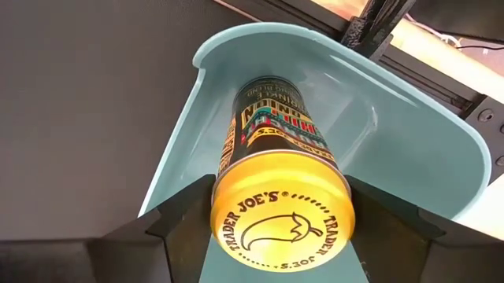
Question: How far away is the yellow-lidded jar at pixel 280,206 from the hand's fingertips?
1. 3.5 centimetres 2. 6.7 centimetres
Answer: 1

